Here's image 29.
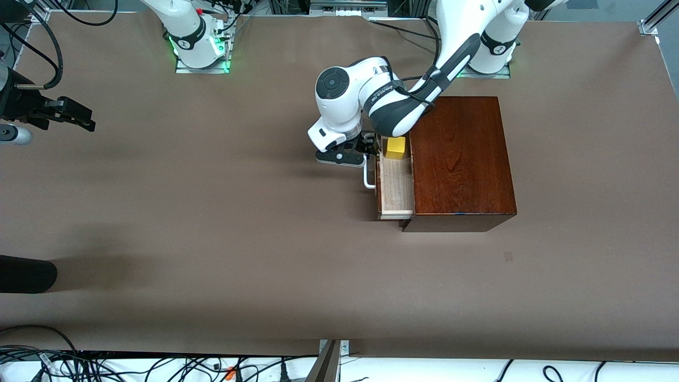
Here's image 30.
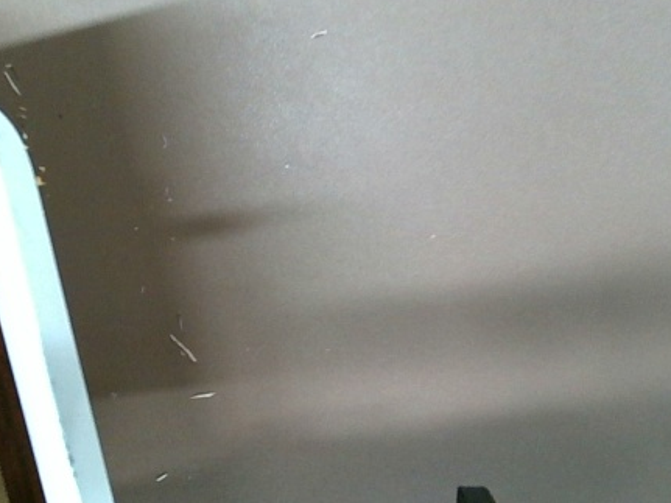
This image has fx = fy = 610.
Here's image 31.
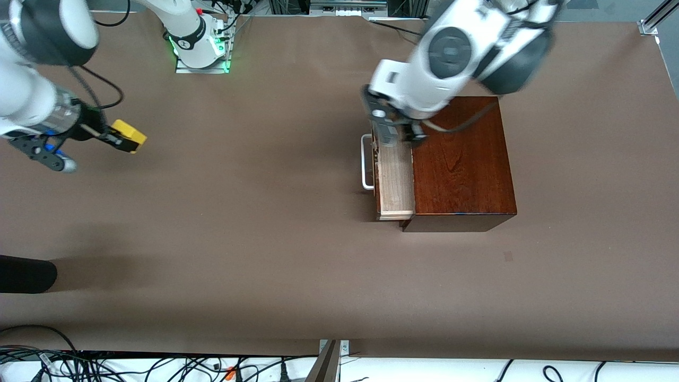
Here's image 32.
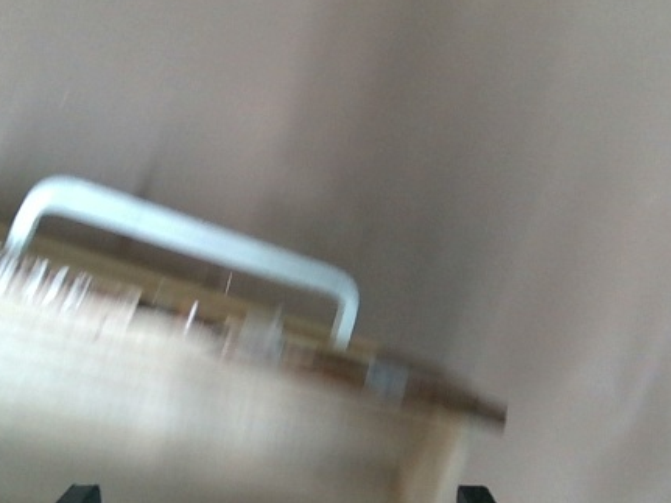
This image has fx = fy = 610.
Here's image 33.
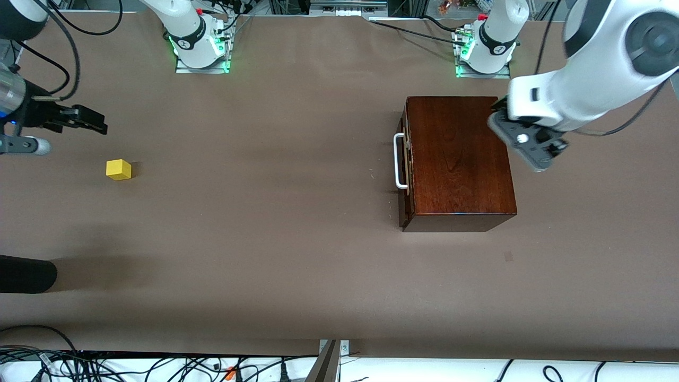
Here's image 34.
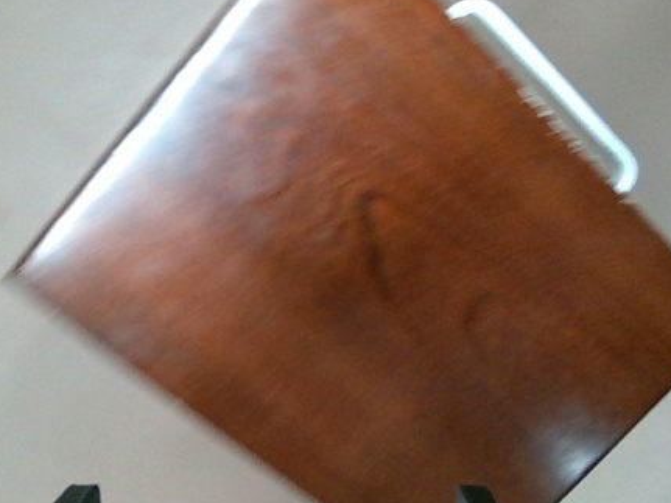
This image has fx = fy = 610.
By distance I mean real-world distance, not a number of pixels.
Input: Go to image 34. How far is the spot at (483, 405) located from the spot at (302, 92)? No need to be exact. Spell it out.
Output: Two hundred eight millimetres.
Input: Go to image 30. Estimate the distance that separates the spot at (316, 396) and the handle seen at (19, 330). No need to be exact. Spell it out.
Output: One hundred seventy-two millimetres.
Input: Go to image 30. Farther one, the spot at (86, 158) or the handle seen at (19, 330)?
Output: The spot at (86, 158).
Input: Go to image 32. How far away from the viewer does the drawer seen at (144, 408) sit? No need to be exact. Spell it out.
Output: Three hundred twenty-eight millimetres.
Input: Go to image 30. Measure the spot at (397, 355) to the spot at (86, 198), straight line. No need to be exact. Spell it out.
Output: One hundred fifty-six millimetres.
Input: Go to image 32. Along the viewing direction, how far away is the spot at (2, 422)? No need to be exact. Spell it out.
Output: Three hundred nine millimetres.
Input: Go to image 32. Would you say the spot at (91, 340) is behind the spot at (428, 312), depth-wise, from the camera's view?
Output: No.
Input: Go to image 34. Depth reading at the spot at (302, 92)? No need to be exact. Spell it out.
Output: Three hundred eleven millimetres.
